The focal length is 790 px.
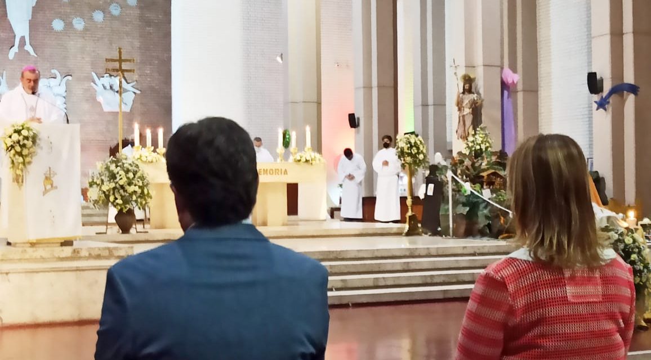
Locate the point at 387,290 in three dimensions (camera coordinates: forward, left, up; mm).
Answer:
(7965, -621, -1114)

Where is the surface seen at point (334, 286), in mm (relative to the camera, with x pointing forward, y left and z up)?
(7898, -93, -1066)

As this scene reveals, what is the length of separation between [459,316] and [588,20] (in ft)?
33.8

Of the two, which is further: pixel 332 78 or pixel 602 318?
pixel 332 78

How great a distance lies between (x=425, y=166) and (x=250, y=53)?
359 inches

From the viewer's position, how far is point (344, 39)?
18.5 m

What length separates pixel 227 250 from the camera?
1524mm

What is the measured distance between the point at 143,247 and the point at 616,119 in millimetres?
7841

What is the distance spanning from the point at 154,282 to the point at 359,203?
1481cm

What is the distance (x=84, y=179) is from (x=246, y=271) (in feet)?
61.3

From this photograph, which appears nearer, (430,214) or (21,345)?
(21,345)

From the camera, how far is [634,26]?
1260cm

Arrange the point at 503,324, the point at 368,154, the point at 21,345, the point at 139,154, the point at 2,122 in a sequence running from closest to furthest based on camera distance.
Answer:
1. the point at 503,324
2. the point at 21,345
3. the point at 2,122
4. the point at 139,154
5. the point at 368,154

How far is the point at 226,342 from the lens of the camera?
4.81 ft

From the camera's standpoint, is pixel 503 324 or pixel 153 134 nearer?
pixel 503 324

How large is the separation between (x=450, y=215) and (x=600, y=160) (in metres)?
3.83

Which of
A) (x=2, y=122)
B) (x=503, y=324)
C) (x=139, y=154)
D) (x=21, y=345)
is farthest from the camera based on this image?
(x=139, y=154)

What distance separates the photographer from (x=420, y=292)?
26.3 ft

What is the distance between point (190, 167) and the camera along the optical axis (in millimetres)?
1586

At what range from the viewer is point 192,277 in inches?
58.4

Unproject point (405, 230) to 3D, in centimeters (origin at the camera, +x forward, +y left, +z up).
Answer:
(1104, -112, -70)

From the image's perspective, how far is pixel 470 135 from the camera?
38.8 feet

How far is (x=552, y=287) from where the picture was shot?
189 centimetres
